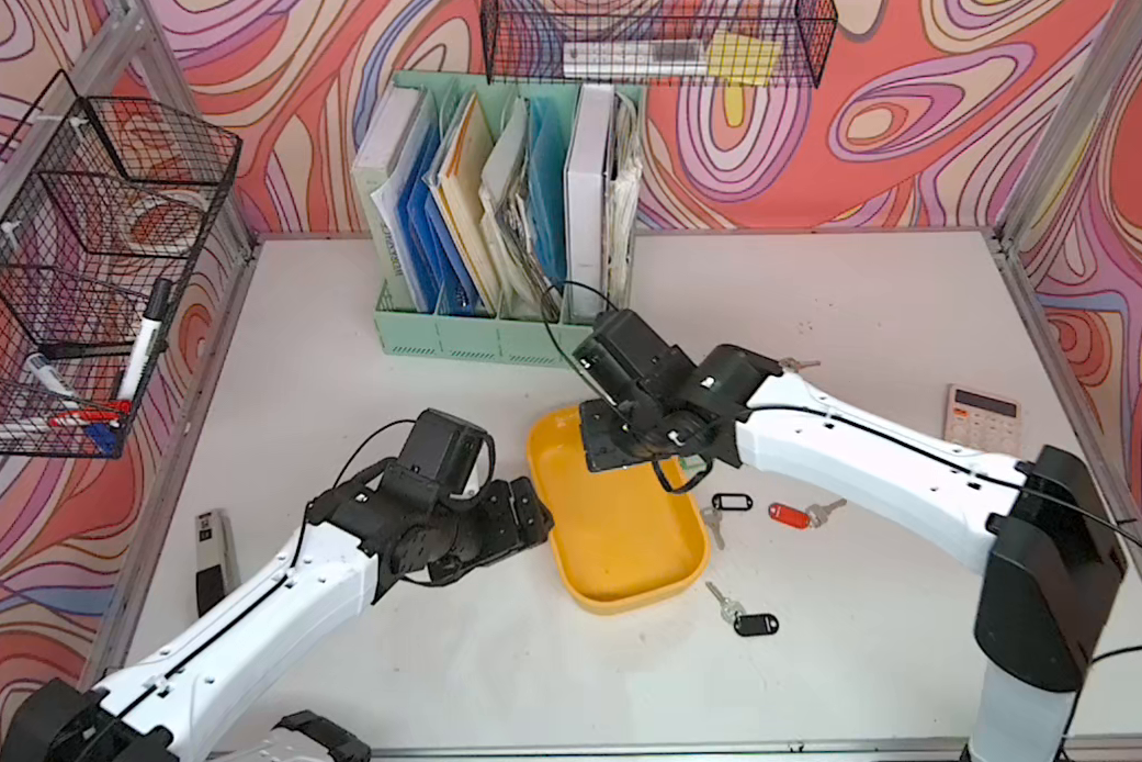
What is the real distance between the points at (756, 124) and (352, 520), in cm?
79.4
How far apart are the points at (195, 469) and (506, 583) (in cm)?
41.5
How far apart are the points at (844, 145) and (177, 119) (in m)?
0.859
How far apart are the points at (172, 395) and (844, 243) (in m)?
1.001
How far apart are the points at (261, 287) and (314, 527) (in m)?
0.713
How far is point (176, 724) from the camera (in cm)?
42.7
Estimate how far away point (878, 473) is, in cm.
51.6
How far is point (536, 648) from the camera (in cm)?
85.2
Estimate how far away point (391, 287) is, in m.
1.059
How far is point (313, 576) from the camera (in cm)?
53.5
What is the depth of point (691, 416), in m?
0.590
